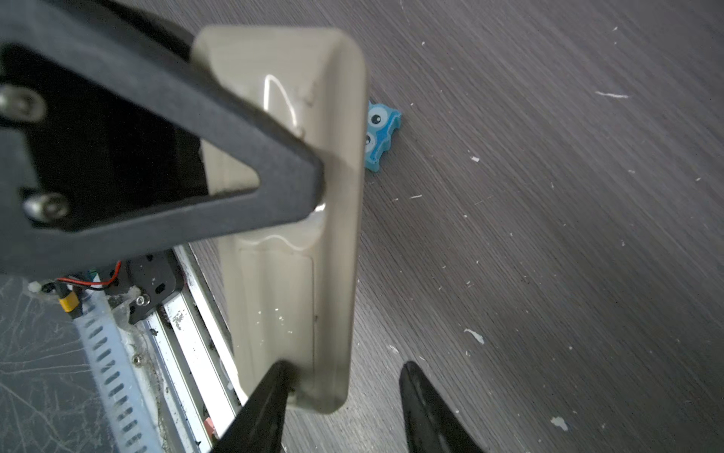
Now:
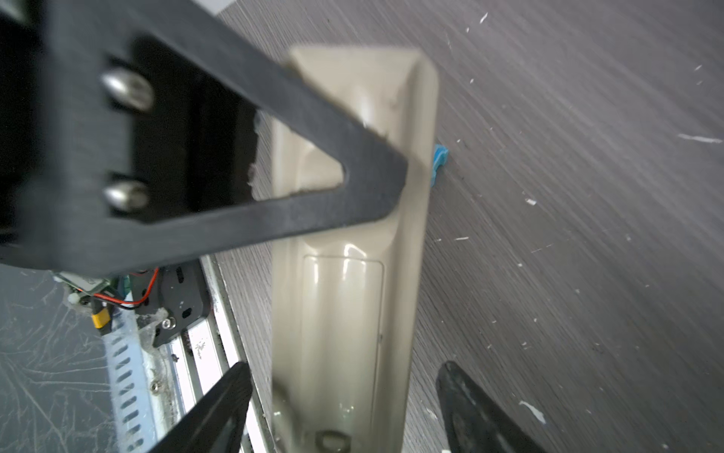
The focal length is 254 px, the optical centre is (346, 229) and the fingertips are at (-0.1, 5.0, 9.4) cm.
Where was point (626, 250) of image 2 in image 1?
[550, 196]
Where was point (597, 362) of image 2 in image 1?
[524, 291]
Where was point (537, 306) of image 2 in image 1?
[479, 250]
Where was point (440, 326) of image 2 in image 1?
[399, 276]
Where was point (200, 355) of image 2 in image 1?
[179, 327]
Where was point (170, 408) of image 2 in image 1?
[155, 377]
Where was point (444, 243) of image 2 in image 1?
[401, 202]
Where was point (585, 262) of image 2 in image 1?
[518, 209]
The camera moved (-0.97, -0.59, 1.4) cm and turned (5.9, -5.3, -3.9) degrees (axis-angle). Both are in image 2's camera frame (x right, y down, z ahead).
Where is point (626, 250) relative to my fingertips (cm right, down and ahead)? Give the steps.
Match in image 1: (550, 196)
Lens distortion: small
Without the rotation = (550, 196) rotated by (-5.9, 5.3, 3.9) degrees = (592, 237)
Shift in x = 592 − 626 = -34 px
Pixels from centre = 592 − 346 = 246 px
Depth = (focal length × move right − pixels from centre × move ahead) ÷ shift = (254 × (-0.97) − 246 × 1.4) ÷ (-34) = (-246.38 − 344.4) ÷ (-34) = -590.78 ÷ (-34) = 17.4 cm
Right of the camera ≈ 19.3 cm
Down from the camera ≈ 1.3 cm
From the fingertips = (right, down, depth) − fingertips = (19.3, 1.3, 17.4) − (-0.1, 5.0, 9.4) = (19.4, -3.7, 8.0) cm
Between the fingers? no
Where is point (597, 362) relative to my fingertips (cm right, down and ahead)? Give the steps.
Match in image 1: (524, 291)
Lens distortion: small
Without the rotation = (524, 291) rotated by (-5.9, 5.3, 3.9) degrees = (563, 340)
Shift in x = 563 − 597 = -34 px
Pixels from centre = 563 − 346 = 217 px
Depth = (focal length × move right − pixels from centre × move ahead) ÷ shift = (254 × (-0.97) − 217 × 1.4) ÷ (-34) = (-246.38 − 303.8) ÷ (-34) = -550.18 ÷ (-34) = 16.2 cm
Right of the camera ≈ 16.1 cm
Down from the camera ≈ 8.0 cm
From the fingertips = (right, down, depth) − fingertips = (16.1, 8.0, 16.2) − (-0.1, 5.0, 9.4) = (16.2, 3.0, 6.8) cm
Between the fingers? no
